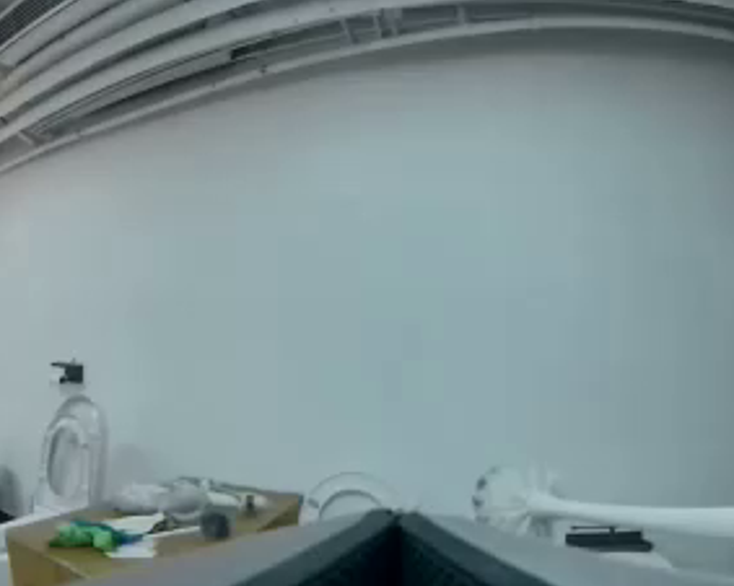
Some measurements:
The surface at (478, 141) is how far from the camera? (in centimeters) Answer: Around 147.6 cm.
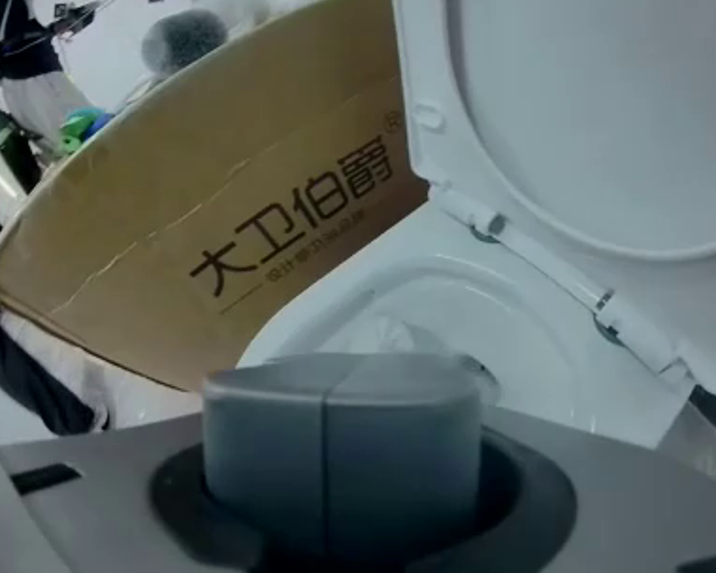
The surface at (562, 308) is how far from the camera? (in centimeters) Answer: Around 23.7 cm.
